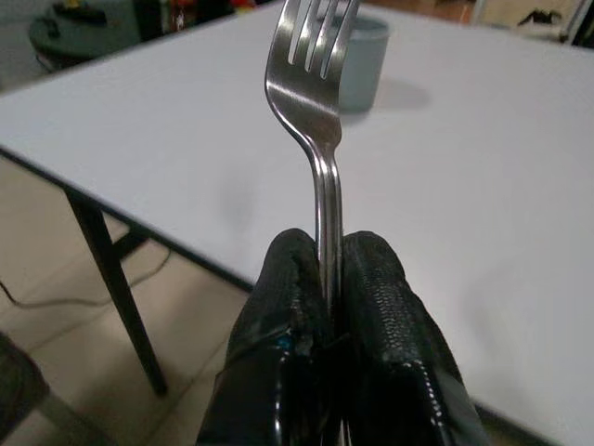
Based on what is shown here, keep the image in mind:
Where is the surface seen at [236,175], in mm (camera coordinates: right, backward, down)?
(-50, -301, -34)

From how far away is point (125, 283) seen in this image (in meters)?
0.623

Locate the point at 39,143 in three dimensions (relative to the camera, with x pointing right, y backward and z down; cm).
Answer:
(-22.3, -32.2, -6.4)

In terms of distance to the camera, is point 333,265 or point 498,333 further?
point 498,333

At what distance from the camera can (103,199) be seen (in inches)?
10.73

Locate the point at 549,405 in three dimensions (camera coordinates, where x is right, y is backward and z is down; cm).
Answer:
(11.7, -17.5, 8.7)

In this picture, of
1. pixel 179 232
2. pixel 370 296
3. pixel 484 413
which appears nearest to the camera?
pixel 370 296

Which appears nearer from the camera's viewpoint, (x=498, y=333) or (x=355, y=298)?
(x=355, y=298)

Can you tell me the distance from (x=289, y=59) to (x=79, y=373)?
37.04 inches

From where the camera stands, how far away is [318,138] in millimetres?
111

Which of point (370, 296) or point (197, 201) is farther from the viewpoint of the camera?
point (197, 201)

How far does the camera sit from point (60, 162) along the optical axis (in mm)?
303

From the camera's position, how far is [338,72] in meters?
0.129

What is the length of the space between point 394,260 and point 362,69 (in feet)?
1.107

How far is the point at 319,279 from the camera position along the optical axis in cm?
7.5

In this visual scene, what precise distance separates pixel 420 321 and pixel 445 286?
17.7 centimetres

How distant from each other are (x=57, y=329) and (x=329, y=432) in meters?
1.019

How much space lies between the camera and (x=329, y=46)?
128 millimetres

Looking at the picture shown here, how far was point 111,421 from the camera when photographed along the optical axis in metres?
0.782

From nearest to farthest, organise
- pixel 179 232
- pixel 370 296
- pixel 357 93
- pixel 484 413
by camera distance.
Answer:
pixel 370 296 → pixel 484 413 → pixel 179 232 → pixel 357 93

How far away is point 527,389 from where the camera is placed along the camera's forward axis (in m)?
0.179

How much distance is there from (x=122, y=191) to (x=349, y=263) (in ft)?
0.809

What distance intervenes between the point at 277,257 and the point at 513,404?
16.0 centimetres
